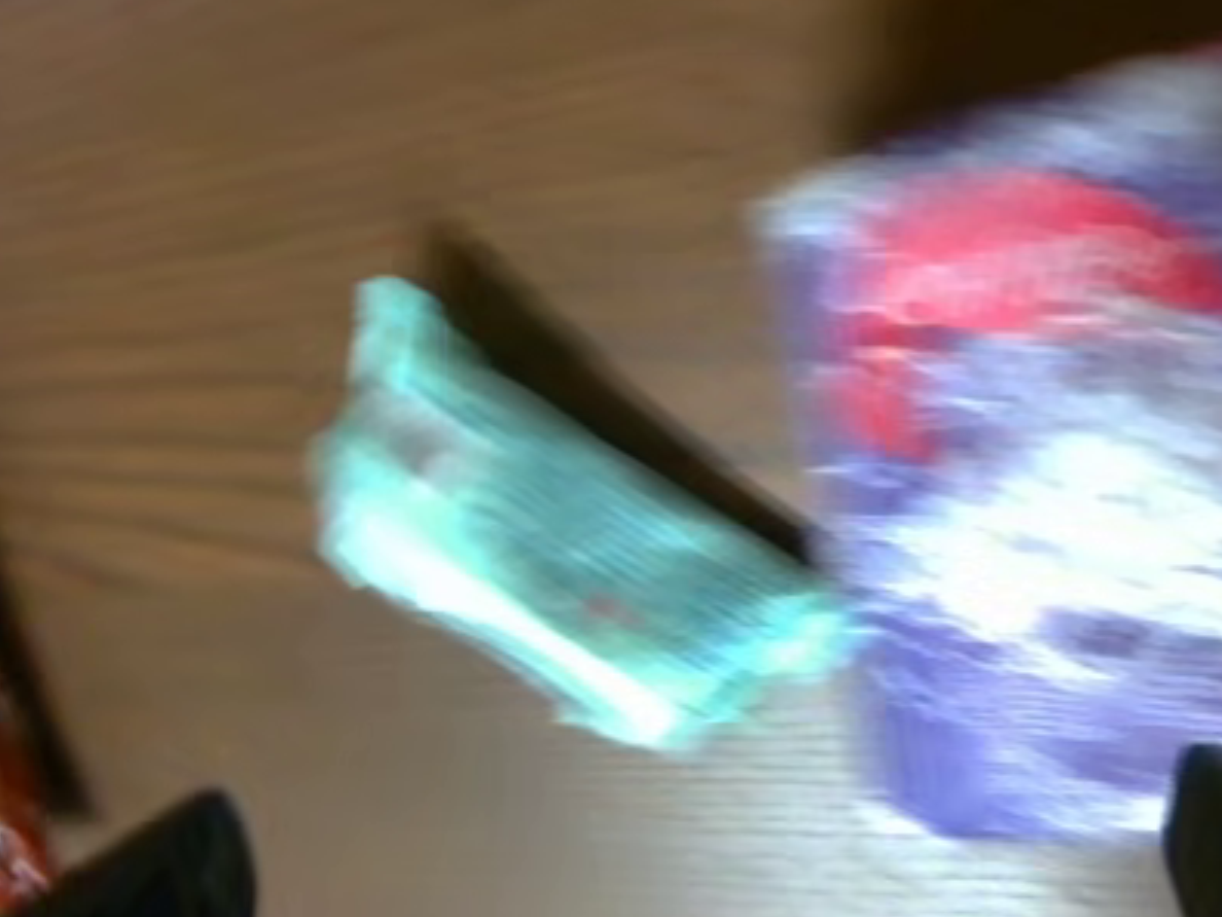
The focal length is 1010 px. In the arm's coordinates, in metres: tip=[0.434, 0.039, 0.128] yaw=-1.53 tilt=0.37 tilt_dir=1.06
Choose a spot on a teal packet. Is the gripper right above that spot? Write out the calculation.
Teal packet: at (507, 529)
Going straight down, the gripper lands at: (878, 504)
Error right in the picture ≈ -0.077 m
Error up in the picture ≈ -0.006 m
Picture right, in the arm's axes = (cos(yaw), sin(yaw)) = (cos(-1.53), sin(-1.53)) = (0.041, -0.999)
Picture up, in the arm's axes = (-sin(yaw), cos(yaw)) = (0.999, 0.041)
Move = error right × picture right + error up × picture up = -0.077 × (0.041, -0.999) + (-0.006) × (0.999, 0.041) = (-0.009, 0.077) m
New position = tip + move = (0.434, 0.039) + (-0.009, 0.077) = (0.425, 0.116) m
Distance to move = √((-0.009)² + 0.077²) = 0.078 m
Lined up (within 0.02 m)? 0.078 ≥ 0.02, so no
